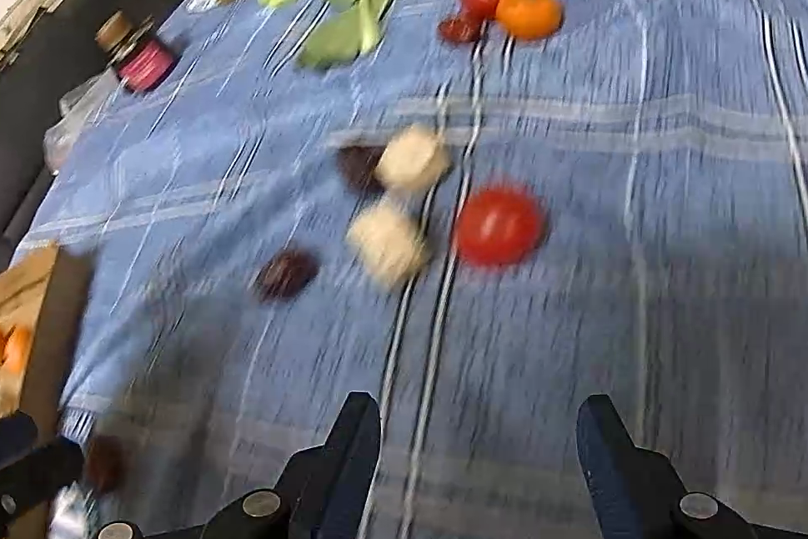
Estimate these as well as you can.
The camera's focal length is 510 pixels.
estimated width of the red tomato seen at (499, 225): 30 mm
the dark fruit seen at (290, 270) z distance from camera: 208 mm
